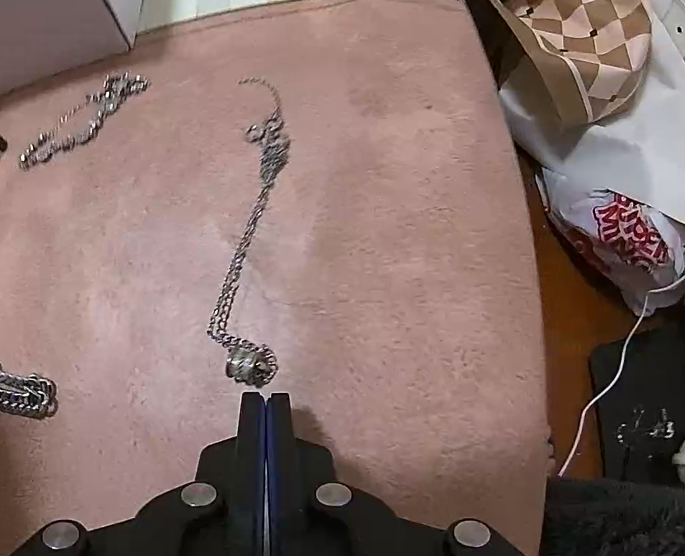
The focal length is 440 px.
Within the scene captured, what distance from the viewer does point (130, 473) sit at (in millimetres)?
126

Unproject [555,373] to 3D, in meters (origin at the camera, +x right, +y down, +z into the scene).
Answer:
(0.310, 0.130, 0.573)

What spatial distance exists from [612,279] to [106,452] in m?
0.64

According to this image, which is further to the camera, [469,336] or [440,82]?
[440,82]

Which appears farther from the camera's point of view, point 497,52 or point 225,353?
point 497,52

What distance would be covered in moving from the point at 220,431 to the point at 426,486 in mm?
68

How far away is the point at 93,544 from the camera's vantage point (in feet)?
0.17

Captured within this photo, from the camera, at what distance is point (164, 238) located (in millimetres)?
154

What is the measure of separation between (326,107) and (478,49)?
9.1cm

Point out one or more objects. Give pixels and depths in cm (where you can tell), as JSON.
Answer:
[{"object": "white cable", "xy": [621, 365]}, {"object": "plastic bag", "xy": [627, 228], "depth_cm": 45.7}, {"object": "long thin necklace", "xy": [261, 192]}, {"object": "checked cloth", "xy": [577, 20], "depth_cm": 51.1}]

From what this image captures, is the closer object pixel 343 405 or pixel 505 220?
pixel 343 405

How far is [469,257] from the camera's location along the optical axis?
152 mm

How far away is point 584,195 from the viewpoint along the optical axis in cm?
53.3

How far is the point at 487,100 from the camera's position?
18.0 cm

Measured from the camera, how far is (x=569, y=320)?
59.6cm

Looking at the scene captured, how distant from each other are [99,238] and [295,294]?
0.268 ft

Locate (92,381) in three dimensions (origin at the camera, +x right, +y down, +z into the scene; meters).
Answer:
(-0.088, 0.037, 0.136)

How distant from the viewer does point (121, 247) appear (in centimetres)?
15.2
